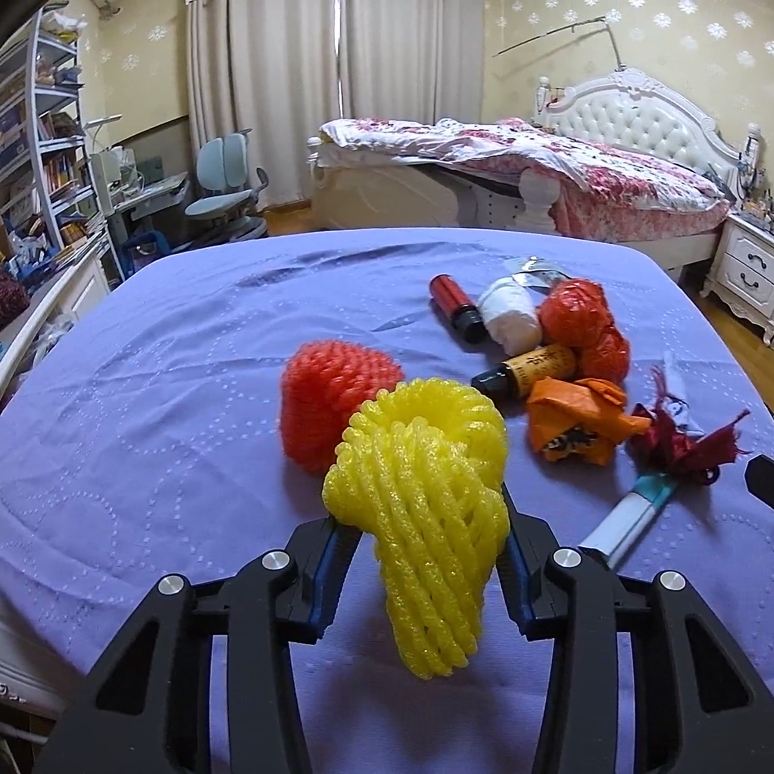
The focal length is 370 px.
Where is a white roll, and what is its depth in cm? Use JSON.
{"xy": [508, 310], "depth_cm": 22.2}
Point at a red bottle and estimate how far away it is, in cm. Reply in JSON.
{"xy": [453, 300], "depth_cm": 26.5}
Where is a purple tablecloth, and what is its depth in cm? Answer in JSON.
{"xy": [180, 387], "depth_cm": 22.7}
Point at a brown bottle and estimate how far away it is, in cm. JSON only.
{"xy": [529, 367], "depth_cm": 20.6}
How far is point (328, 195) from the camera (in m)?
1.832
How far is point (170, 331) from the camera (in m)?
0.280
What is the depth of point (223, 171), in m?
1.760
